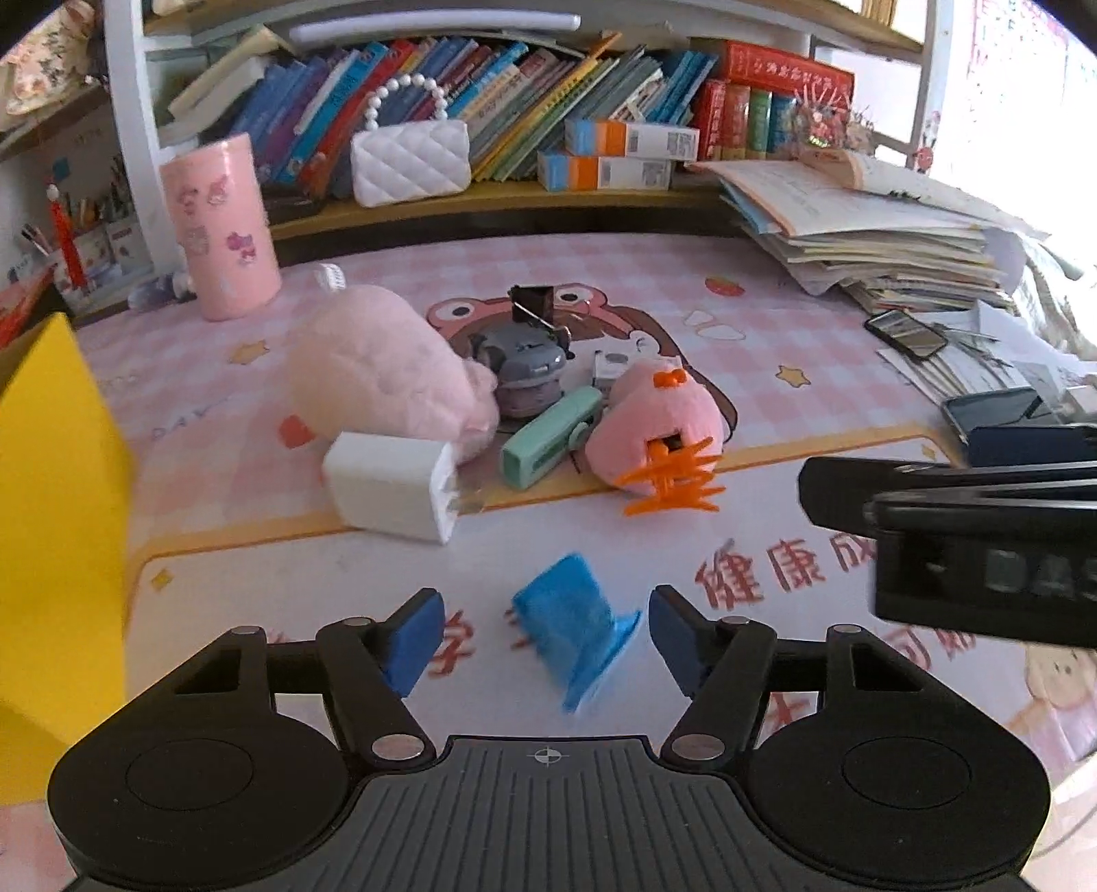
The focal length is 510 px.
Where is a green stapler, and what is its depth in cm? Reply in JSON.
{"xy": [552, 447], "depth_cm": 24.9}
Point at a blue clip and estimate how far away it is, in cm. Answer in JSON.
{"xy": [573, 625], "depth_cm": 18.0}
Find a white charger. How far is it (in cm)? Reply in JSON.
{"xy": [391, 491], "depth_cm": 20.7}
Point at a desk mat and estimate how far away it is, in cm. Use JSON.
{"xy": [789, 289], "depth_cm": 44.0}
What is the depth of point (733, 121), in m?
0.559
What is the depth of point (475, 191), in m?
0.508
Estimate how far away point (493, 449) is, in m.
0.272
